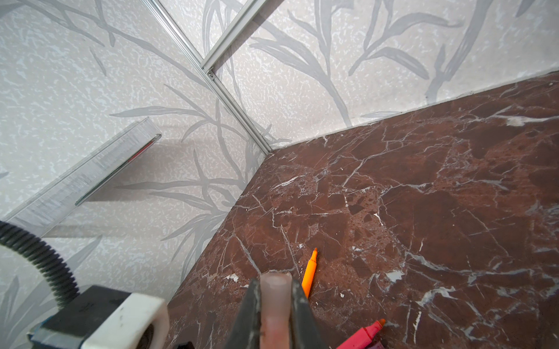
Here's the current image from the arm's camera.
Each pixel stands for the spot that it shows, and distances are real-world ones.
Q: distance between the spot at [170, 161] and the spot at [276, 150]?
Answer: About 15.5 in, straight-line.
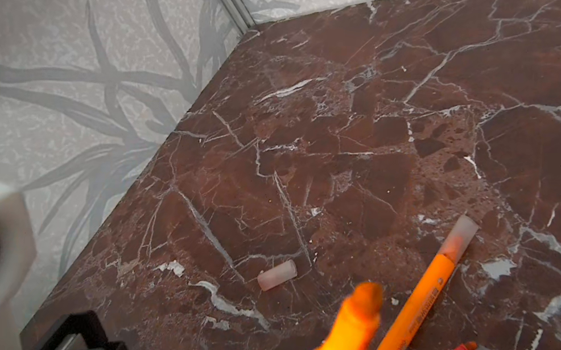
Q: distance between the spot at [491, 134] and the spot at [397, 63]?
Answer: About 6.5 in, straight-line.
